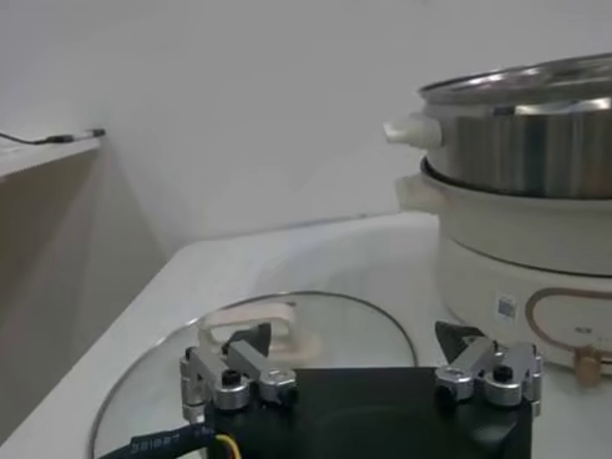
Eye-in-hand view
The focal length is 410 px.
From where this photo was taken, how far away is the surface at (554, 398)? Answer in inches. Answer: 11.4 in
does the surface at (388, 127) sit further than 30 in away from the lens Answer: no
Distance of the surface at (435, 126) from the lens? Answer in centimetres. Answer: 33.4 cm
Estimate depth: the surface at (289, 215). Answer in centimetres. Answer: 73.2 cm
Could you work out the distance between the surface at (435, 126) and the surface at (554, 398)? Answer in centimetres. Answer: 22.9 cm
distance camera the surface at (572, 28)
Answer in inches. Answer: 23.1 in
